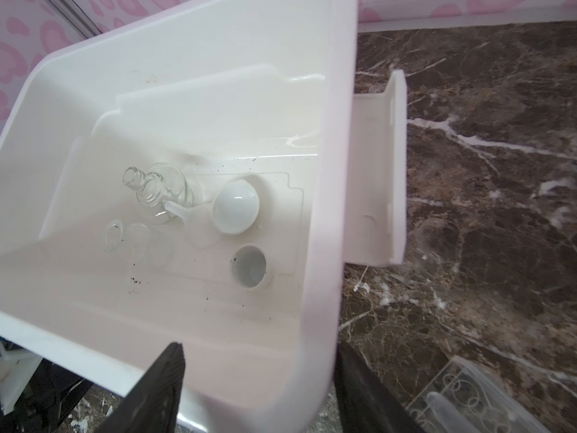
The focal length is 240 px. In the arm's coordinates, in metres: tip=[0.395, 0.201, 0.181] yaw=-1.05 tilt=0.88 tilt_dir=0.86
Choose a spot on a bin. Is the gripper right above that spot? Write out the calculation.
Bin: at (174, 94)
Where the gripper would land: (317, 328)
Gap right in the image: about -0.112 m
Gap up in the image: about 0.219 m
Image right, in the arm's axes = (cos(yaw), sin(yaw)) = (cos(-1.05), sin(-1.05)) = (0.498, -0.867)
Image up, in the arm's axes = (-sin(yaw), cos(yaw)) = (0.867, 0.498)
Move = gap right * image right + gap up * image up = -0.112 * (0.498, -0.867) + 0.219 * (0.867, 0.498) = (0.134, 0.206) m
Target = tip + move = (0.395, 0.201) + (0.134, 0.206) = (0.529, 0.407) m
Length of the move = sqrt(0.134^2 + 0.206^2) = 0.246 m
Lined up (within 0.02 m)? 0.246 >= 0.02, so no
